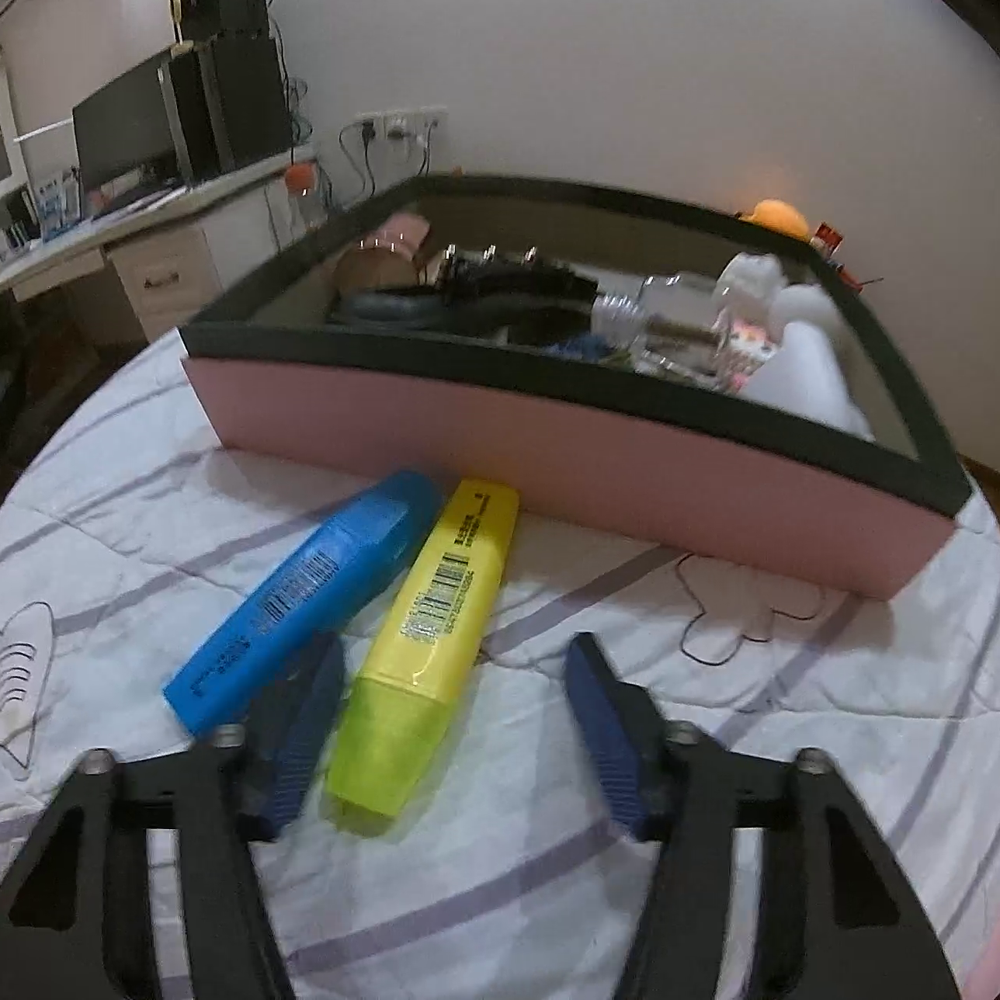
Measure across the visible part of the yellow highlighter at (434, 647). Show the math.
Real size ≈ 2.3 cm
Endpoints: (382, 625), (472, 664)
Size in pixels = √((472 - 382)² + (664 - 625)²) = 98 px
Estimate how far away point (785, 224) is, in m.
0.690
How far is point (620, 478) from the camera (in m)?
0.124
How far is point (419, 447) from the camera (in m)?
0.142
